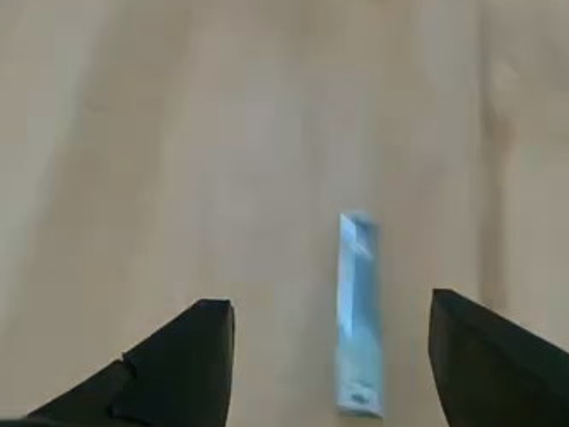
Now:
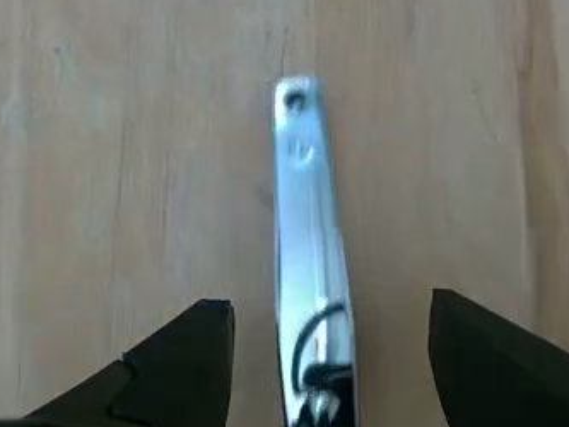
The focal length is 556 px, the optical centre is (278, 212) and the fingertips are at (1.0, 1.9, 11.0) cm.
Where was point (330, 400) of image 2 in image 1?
[370, 392]
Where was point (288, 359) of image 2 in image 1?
[341, 372]
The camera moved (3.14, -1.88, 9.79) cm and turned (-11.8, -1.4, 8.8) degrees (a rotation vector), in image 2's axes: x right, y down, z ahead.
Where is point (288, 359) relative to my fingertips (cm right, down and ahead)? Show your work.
Match in image 1: (341, 372)
Lens distortion: small
With the camera's turn undone = (341, 372) rotated by (11.8, 1.4, -8.8) degrees = (367, 242)
Parallax in y = 242 - 359 = -117 px
Pixels from centre = 242 - 212 = 30 px
Depth = (focal length * move down - pixels from centre * move ahead) / parallax = (556 * (-1.88) - 30 * 9.79) / (-117) = (-1045.28 - 293.7) / (-117) = -1338.98 / (-117) = 11.4 cm
Right of the camera = (x - centre x) * depth / focal length = (288 - 278) * 11.4 / 556 = 0.2 cm
Down from the camera = (y - centre y) * depth / focal length = (359 - 212) * 11.4 / 556 = 3.0 cm
Offset = (right, down, depth) - fingertips = (0.2, 3.0, 11.4) - (1.0, 1.9, 11.0) = (-0.8, 1.1, 0.4) cm
Between the fingers? maybe
